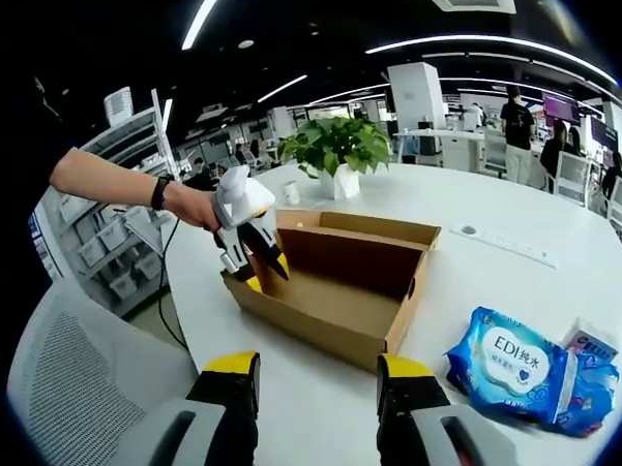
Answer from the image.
Tell which is farther away: the potted plant at (335, 147) or the box at (335, 281).
=> The potted plant.
I'd like the distance from the camera to the surface at (332, 175). I need it in centimeters.
=> Somewhere near 62.1 cm.
checking depth order, the surface at (455, 136) or the white table at (496, 245) nearer the camera?
=> The white table at (496, 245) is the nearer one.
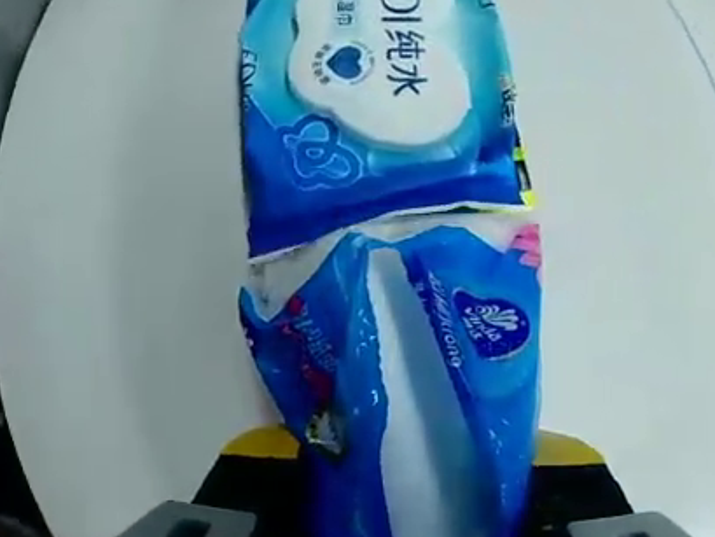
Tell which is farther away: the crinkled blue-and-white plastic tissue pack at (415, 417) or the smooth white round table at (679, 259).
=> The smooth white round table.
I'd like the distance from the camera to the surface at (252, 275). I need it in centimeters.
=> Somewhere near 15.3 cm.
checking depth order, the surface at (652, 28) or the surface at (165, 369) nearer the camera?
=> The surface at (165, 369) is the nearer one.
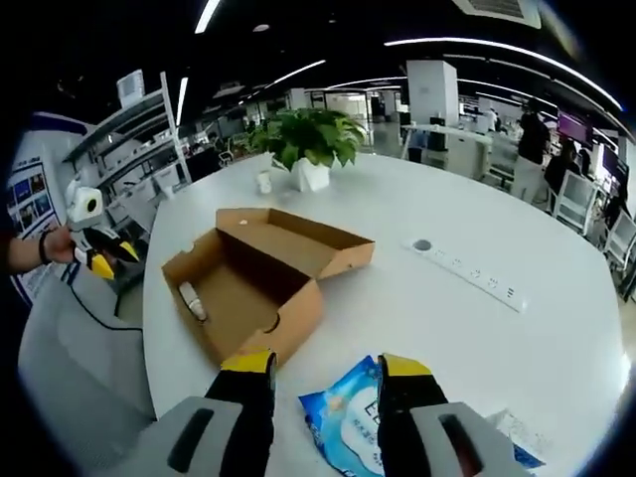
Tell which is farther away: the surface at (365, 281) or the blue soft pack at (343, 422).
=> The surface at (365, 281).
I'd like the distance from the camera to the shoe box at (253, 278). I need it in centimeters.
=> Somewhere near 39.5 cm.
checking depth order, the surface at (414, 183) or the surface at (488, 167) nearer the camera?
=> The surface at (414, 183) is the nearer one.
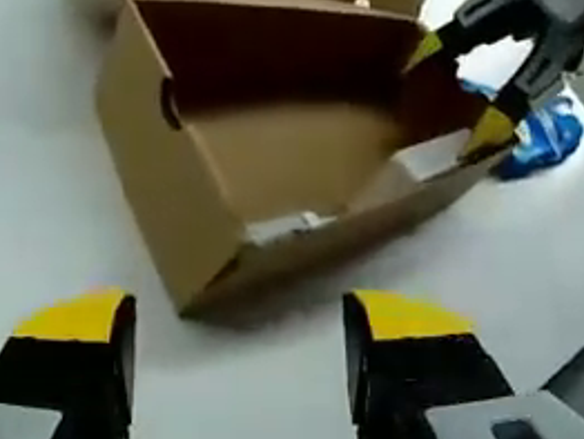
Tell which is farther away: the brown cardboard shoe box at (250, 143) or the surface at (54, 270).
=> The brown cardboard shoe box at (250, 143).
I'd like the distance from the camera to the surface at (208, 297). I need it in centimeters.
=> Somewhere near 24.1 cm.
checking depth order, the surface at (206, 54) or the surface at (355, 168) nearer the camera?
=> The surface at (206, 54) is the nearer one.
